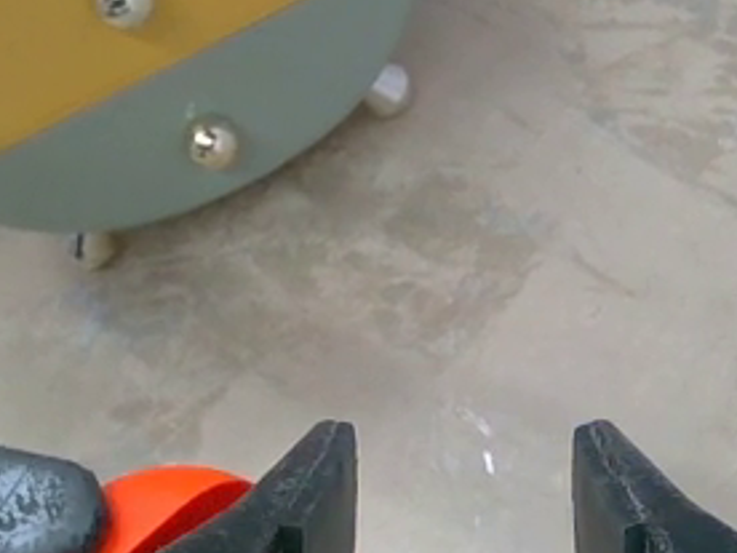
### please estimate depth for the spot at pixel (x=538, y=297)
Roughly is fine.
Approximately 42 cm

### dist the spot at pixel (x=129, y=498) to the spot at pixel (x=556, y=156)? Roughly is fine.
Approximately 34 cm

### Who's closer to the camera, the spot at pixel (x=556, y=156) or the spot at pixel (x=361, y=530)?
The spot at pixel (x=361, y=530)

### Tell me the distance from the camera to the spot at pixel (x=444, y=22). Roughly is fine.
Approximately 52 cm

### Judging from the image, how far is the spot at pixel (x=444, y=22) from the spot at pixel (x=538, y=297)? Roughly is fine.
Approximately 17 cm

